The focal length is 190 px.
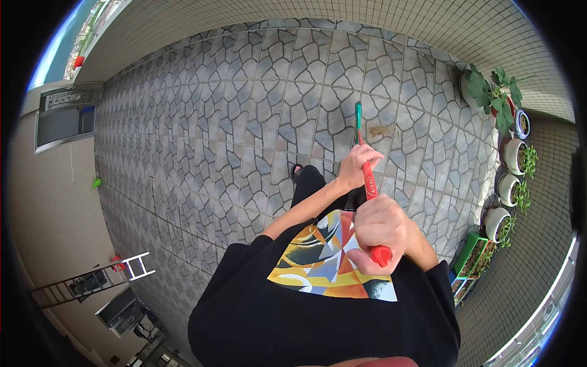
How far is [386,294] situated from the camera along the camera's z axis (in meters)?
0.223

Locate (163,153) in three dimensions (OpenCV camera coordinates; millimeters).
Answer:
(-1588, -480, 1774)

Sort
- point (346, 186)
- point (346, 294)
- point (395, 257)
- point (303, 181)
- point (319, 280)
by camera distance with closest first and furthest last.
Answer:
1. point (395, 257)
2. point (346, 294)
3. point (319, 280)
4. point (346, 186)
5. point (303, 181)

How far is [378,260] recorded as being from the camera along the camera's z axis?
17.7 cm

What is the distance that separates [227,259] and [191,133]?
1760 mm

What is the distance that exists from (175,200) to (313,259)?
7.335 ft

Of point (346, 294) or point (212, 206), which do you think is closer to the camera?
point (346, 294)

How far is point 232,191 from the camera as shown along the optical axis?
1.727 meters

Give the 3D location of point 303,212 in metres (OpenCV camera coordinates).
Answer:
(0.013, 0.044, 0.449)

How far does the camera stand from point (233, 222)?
5.983 ft

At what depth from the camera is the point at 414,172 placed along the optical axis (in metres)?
1.278

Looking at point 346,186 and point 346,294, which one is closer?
point 346,294

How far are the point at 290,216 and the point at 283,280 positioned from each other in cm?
21.2

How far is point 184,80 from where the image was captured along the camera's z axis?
1.453 metres

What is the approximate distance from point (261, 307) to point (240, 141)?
1527mm

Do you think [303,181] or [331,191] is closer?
[331,191]

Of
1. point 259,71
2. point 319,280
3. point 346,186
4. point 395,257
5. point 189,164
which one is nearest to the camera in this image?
point 395,257

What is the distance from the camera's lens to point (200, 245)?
81.20 inches

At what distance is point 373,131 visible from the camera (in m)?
1.284

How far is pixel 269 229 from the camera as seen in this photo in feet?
1.455

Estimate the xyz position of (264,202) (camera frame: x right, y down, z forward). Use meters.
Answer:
(-0.302, 0.076, 1.687)

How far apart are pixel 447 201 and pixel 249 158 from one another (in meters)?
1.779

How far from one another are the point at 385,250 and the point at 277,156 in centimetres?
143.0
